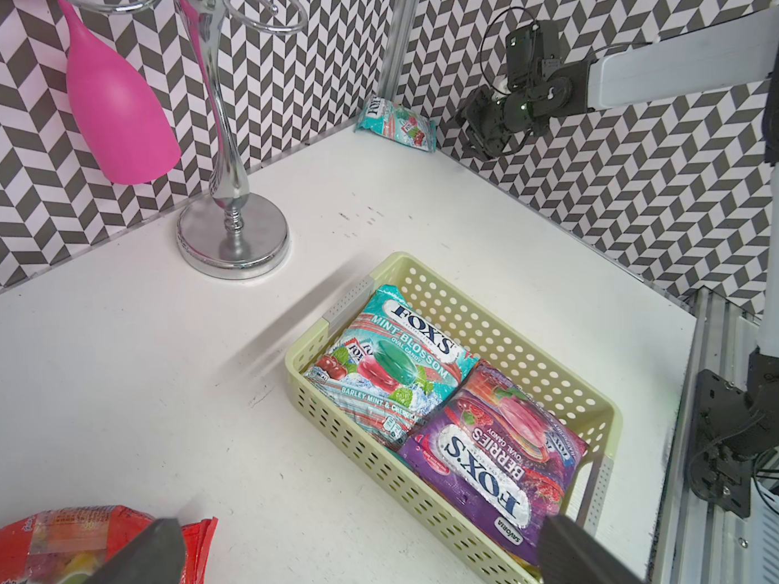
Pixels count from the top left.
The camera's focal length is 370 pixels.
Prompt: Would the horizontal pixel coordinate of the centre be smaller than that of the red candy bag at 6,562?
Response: No

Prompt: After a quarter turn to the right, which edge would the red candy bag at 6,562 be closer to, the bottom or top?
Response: Top

